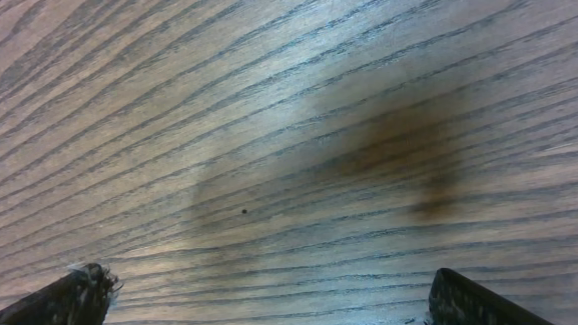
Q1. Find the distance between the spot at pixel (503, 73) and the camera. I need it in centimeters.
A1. 10.8 centimeters

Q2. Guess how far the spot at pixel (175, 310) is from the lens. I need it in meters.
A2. 0.156 meters

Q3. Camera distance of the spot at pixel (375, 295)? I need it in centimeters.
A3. 13.2 centimeters

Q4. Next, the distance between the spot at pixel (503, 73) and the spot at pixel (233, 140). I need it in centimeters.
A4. 9.7 centimeters

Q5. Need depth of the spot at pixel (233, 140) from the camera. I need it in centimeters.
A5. 13.2 centimeters

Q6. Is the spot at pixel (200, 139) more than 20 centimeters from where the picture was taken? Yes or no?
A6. No

